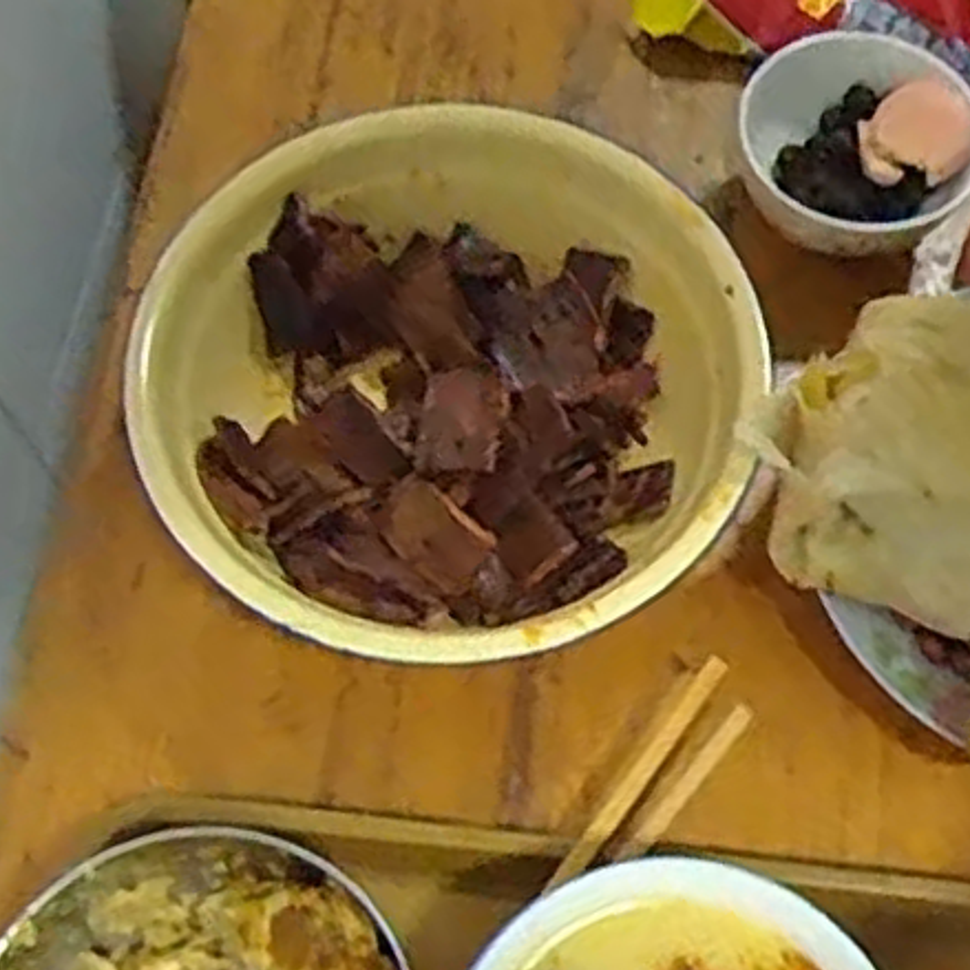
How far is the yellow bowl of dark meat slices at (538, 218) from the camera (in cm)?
45.9
